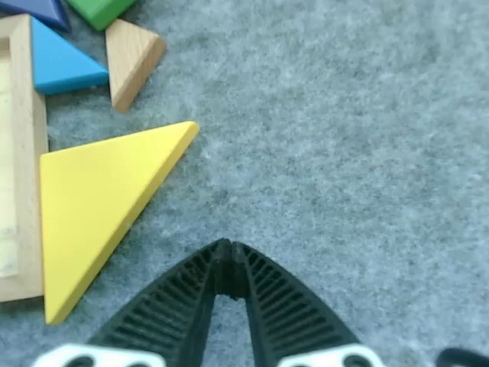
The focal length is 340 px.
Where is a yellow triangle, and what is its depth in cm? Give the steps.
Pixel: (96, 199)
Edges: (39, 164), (129, 228)
Size in pixels = sqrt((129 - 39)^2 + (228 - 164)^2) = 110 px
Actual size ≈ 4.5 cm
Distance = focal length * actual size / size in pixels = 340 * 4.5 / 110 = 13.9 cm
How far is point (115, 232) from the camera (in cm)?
13.0
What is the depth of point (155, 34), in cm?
14.1
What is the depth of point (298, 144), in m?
0.138
